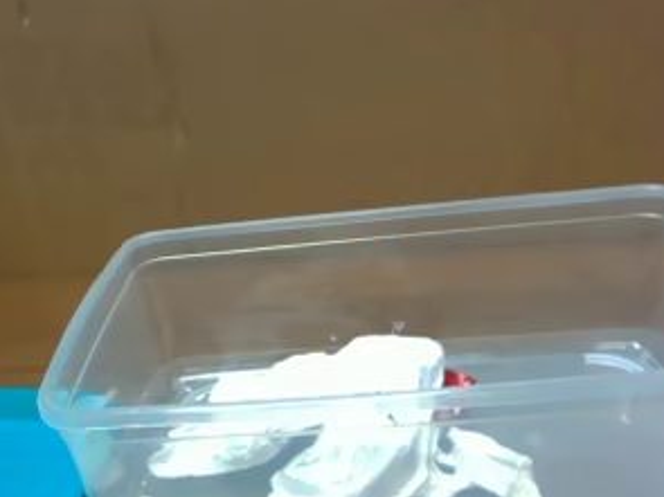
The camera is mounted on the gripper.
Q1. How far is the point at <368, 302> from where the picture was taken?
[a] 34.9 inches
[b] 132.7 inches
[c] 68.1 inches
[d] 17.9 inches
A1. d

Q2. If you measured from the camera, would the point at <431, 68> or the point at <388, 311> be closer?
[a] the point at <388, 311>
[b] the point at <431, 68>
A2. a

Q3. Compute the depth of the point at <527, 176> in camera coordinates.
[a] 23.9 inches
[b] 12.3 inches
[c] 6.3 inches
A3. a

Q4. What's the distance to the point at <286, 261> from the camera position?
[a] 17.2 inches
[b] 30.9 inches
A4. a

